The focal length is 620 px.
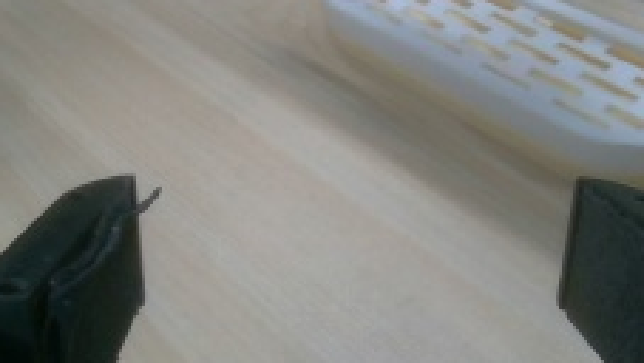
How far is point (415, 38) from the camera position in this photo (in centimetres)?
23.9

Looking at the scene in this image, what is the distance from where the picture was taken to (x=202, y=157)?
253 mm

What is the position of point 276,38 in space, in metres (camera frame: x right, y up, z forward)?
(-0.022, 0.068, 0.292)

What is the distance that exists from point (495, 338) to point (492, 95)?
0.084 m

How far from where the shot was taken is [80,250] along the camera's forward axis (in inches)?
2.99

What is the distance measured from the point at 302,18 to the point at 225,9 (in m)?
0.042

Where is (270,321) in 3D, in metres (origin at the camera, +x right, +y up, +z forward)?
(-0.017, -0.047, 0.205)

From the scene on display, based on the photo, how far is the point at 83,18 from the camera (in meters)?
0.325

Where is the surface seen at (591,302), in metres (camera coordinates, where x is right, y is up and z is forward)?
(0.040, -0.018, 0.094)

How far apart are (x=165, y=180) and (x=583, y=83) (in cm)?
16.4

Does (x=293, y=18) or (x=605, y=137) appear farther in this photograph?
(x=293, y=18)

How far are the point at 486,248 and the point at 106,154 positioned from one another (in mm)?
160

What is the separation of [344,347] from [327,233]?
0.043 m

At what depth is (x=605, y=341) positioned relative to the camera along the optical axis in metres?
0.091

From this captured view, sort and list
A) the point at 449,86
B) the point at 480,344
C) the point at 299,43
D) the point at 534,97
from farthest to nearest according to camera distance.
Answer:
the point at 299,43, the point at 449,86, the point at 534,97, the point at 480,344

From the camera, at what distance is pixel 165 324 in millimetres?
211

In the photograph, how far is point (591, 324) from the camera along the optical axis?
3.74 inches

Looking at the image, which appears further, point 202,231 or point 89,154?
point 89,154

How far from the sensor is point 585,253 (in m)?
0.095

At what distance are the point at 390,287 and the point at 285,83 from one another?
0.359ft

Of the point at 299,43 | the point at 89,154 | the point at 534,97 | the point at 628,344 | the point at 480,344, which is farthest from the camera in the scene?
the point at 299,43

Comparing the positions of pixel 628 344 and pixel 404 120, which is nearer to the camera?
pixel 628 344

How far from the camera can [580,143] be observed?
0.204 meters
